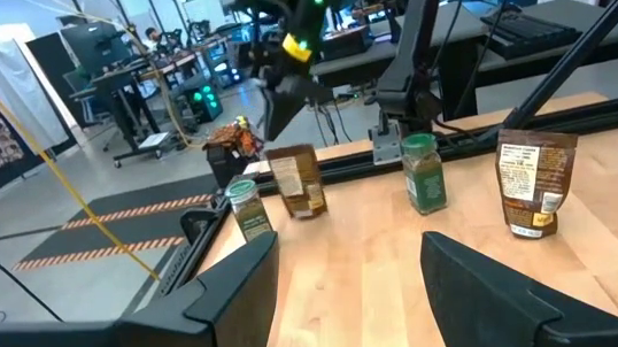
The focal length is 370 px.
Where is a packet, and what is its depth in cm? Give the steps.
Location: (535, 154)
Edge pixels: (525, 236), (538, 133)
Span in the image = √((538 - 525)² + (236 - 133)²) = 104 px
True span ≈ 12.0 cm
Distance = focal length × true span / span in the image = 370 × 12.0 / 104 = 42.7 cm
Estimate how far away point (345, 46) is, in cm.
95.2
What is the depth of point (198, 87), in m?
4.587
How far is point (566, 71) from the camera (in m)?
0.559
